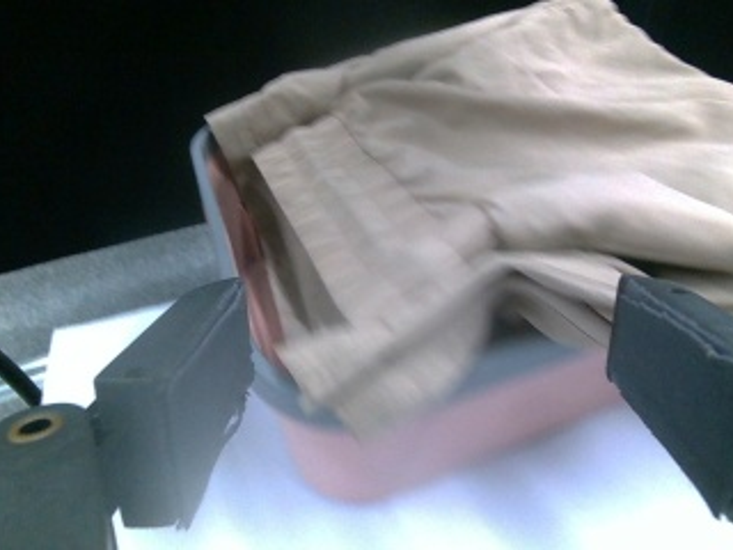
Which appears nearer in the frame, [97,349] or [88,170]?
[97,349]

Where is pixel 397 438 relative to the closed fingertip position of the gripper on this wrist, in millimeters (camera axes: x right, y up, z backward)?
(-3, -50, -59)

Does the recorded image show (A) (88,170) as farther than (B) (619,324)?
Yes

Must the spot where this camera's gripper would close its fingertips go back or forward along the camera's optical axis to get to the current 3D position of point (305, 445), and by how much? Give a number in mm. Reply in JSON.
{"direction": "forward", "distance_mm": 56}

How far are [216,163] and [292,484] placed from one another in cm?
15.5

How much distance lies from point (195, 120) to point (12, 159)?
0.337 m

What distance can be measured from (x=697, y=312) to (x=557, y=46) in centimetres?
25.1

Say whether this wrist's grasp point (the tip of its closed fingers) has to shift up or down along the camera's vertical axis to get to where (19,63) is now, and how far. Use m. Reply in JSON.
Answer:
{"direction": "up", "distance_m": 0.350}

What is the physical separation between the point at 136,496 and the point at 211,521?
0.509 feet

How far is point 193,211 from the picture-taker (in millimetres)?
1111

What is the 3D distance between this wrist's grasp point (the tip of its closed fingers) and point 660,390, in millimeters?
49

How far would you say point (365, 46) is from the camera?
34.33 inches

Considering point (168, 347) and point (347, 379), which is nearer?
point (168, 347)

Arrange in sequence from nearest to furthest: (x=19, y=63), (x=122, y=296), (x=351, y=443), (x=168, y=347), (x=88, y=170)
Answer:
(x=168, y=347) → (x=351, y=443) → (x=19, y=63) → (x=88, y=170) → (x=122, y=296)

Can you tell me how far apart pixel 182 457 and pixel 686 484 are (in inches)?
8.64

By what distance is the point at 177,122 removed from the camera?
3.110ft

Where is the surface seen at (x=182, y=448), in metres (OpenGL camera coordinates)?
(-0.025, -0.024, -0.070)

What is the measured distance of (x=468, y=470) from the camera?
0.702 ft

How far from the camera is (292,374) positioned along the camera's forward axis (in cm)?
14.2

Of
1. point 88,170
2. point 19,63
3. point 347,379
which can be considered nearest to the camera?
point 347,379

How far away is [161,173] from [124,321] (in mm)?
822

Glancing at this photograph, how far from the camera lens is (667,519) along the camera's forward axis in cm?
19.5

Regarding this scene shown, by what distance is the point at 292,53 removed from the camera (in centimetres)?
87.9

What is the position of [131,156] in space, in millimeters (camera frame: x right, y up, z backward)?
(-455, 230, -982)

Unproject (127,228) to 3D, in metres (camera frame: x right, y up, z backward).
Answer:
(-0.520, 0.103, -1.103)

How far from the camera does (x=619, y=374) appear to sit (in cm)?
9.3

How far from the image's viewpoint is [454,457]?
0.674 ft
